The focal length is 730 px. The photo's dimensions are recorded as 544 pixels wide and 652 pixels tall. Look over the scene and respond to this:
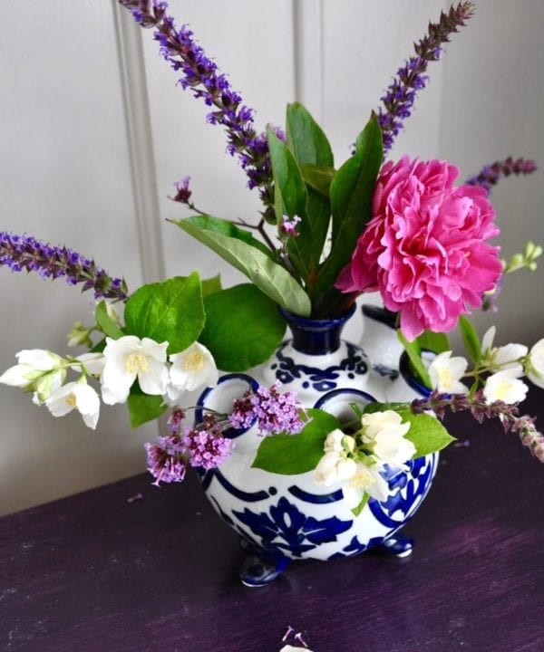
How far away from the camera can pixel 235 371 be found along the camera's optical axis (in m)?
0.54

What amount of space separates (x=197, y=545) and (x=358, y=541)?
17cm

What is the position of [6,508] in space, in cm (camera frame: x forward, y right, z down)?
(78, -28, 20)

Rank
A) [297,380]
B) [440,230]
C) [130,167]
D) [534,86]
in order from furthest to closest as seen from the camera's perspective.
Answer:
[534,86]
[130,167]
[297,380]
[440,230]

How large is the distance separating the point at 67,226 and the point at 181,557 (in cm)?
32

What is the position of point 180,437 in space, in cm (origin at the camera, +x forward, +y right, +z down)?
(48, -6, 7)

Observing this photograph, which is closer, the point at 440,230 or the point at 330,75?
the point at 440,230

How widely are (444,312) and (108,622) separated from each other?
36 cm

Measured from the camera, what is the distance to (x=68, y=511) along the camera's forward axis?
70 centimetres

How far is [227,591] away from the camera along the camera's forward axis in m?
0.60

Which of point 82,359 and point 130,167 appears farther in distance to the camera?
point 130,167

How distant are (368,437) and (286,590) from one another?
198 millimetres

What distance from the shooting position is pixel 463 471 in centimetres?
73

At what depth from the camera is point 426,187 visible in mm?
460

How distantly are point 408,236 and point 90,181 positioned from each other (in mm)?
338

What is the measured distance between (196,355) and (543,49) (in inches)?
22.2

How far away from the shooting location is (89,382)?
2.41 feet

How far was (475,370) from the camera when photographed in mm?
558

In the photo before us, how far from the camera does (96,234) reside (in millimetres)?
690

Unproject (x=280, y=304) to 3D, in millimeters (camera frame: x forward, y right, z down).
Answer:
(517, 6, -15)

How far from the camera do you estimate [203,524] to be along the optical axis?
0.68m

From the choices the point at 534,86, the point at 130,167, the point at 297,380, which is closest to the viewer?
the point at 297,380
